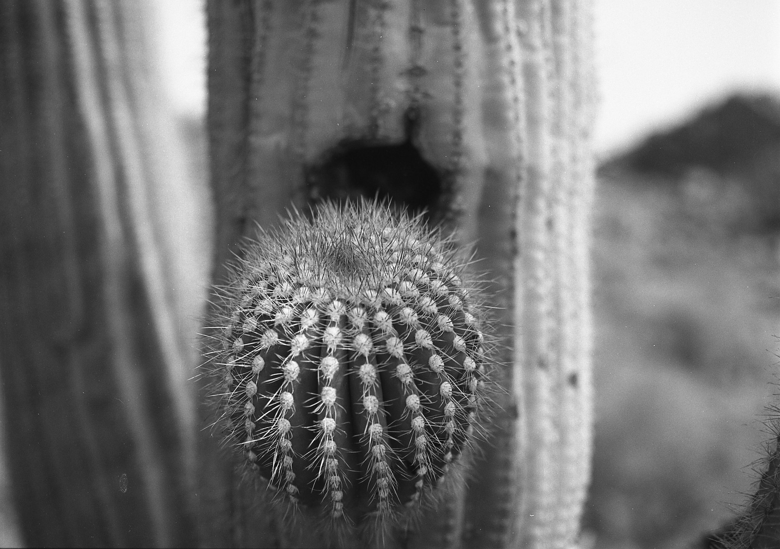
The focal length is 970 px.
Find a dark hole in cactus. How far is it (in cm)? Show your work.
Location: (380, 174)
Edges: (308, 169), (444, 179)
Span in the image = √((444 - 308)² + (179 - 169)²) = 136 px
True span ≈ 12.5 cm
Depth = focal length × true span / span in the image = 970 × 12.5 / 136 = 89.2 cm
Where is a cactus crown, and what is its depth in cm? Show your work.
Location: (350, 360)
Edges: (348, 206), (355, 522)
Span in the image = √((355 - 348)² + (522 - 206)²) = 316 px
True span ≈ 23.1 cm
Depth = focal length × true span / span in the image = 970 × 23.1 / 316 = 70.9 cm
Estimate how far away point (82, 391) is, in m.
1.189
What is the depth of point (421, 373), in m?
0.705
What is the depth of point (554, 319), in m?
0.929
